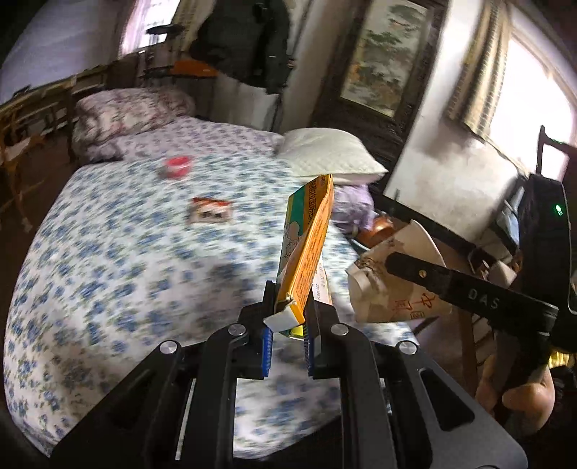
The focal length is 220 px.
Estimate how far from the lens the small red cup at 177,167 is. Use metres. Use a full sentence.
The small red cup at 177,167 has a depth from the camera of 0.333 m.
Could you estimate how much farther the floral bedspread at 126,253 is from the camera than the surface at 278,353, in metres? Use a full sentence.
Seen from the camera, the floral bedspread at 126,253 lies further off than the surface at 278,353 by about 0.031 m.
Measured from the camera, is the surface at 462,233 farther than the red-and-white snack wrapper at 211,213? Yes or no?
Yes.
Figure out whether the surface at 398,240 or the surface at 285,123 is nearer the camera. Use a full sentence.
Between the surface at 285,123 and the surface at 398,240, the one closer to the camera is the surface at 398,240.
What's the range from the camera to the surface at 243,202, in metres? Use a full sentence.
The surface at 243,202 appears at a camera distance of 0.344 m.
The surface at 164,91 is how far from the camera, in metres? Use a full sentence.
The range from the camera to the surface at 164,91 is 1.125 m.
